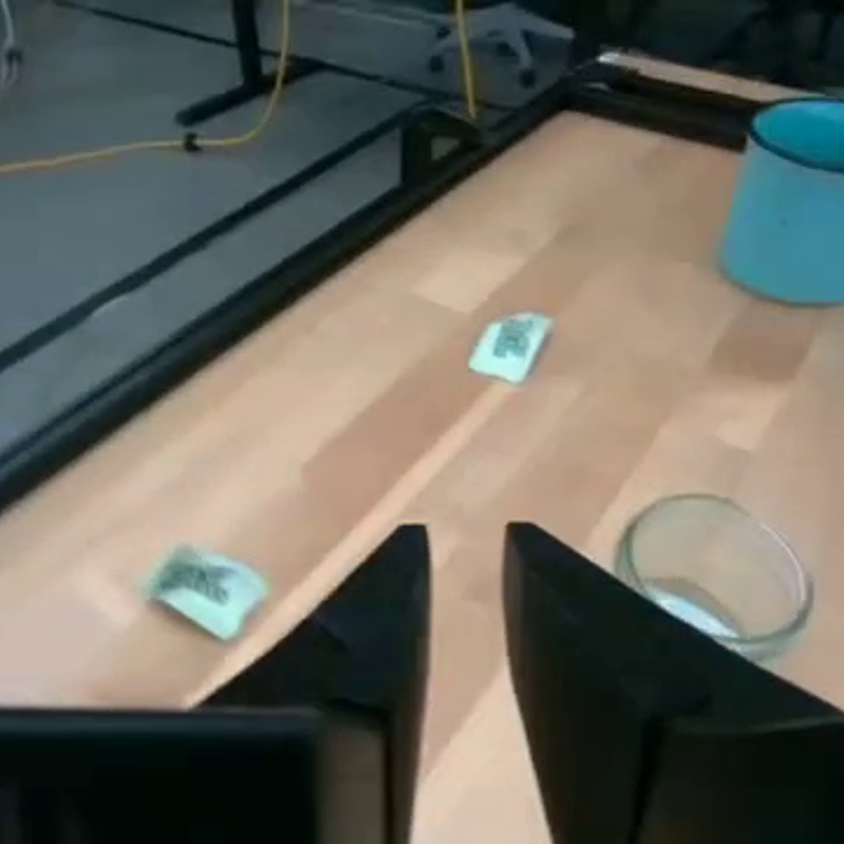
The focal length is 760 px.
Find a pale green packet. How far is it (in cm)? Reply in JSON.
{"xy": [205, 584], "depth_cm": 34.0}
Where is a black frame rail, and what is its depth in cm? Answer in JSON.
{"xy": [606, 92], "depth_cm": 71.7}
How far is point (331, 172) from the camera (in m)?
2.410
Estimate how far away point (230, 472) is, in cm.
39.2
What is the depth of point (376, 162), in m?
2.475
